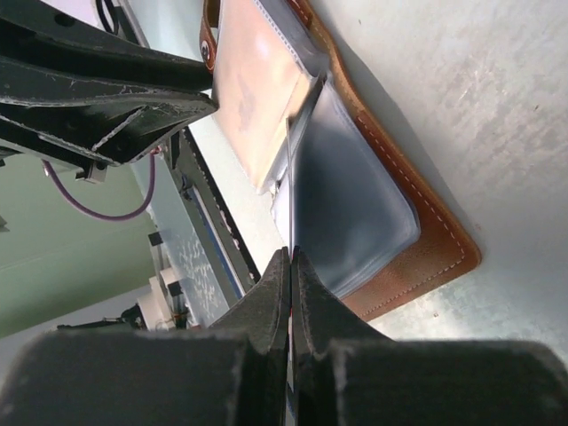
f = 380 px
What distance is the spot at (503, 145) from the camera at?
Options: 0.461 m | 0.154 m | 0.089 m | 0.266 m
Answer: 0.089 m
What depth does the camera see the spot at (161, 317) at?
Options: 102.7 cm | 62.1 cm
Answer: 102.7 cm
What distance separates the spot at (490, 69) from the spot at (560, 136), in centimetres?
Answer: 2.2 cm
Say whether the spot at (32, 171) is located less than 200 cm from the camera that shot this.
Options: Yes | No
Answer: Yes
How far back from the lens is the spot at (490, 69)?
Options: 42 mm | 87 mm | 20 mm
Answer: 87 mm
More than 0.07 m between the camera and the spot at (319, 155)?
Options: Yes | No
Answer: Yes
